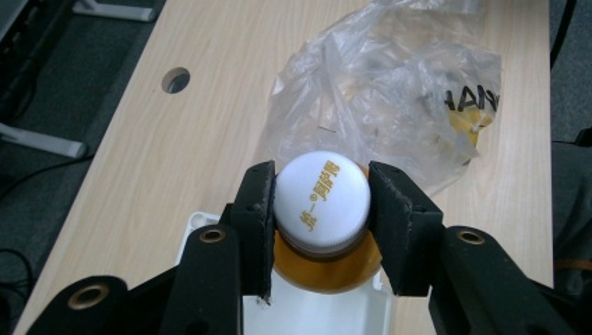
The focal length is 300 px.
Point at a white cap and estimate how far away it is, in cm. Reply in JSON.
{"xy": [321, 203], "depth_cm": 8.9}
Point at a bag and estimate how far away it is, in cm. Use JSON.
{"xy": [386, 97], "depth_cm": 33.6}
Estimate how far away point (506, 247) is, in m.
0.324
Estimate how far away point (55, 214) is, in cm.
122.6
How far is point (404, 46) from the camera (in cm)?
42.0
